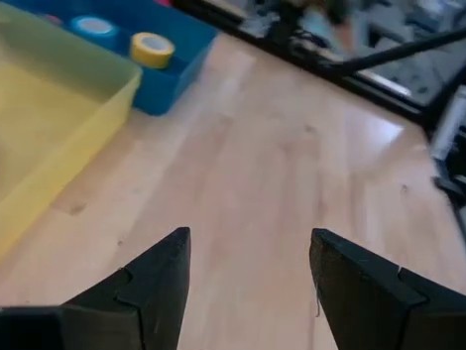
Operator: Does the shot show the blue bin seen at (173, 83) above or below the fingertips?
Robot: In the shot, the blue bin seen at (173, 83) is above the fingertips.
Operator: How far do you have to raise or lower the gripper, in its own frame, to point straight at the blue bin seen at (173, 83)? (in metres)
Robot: The gripper's vertical error to the blue bin seen at (173, 83), expressed in its own frame, is 0.035 metres up.
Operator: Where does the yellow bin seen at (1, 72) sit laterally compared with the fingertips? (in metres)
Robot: Roughly 0.267 metres to the left for the yellow bin seen at (1, 72).
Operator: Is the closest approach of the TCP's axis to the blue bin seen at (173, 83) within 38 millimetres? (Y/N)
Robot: N
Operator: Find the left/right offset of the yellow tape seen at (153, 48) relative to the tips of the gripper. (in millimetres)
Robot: It's 109 millimetres to the left.
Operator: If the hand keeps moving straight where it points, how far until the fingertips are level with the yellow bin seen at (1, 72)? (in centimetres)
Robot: Approximately 29.7 centimetres.
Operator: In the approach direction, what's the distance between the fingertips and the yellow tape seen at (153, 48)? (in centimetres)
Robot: Around 41.7 centimetres forward.
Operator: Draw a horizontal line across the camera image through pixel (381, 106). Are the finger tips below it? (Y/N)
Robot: Y.
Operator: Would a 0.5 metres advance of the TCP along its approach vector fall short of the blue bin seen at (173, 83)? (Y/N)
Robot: N
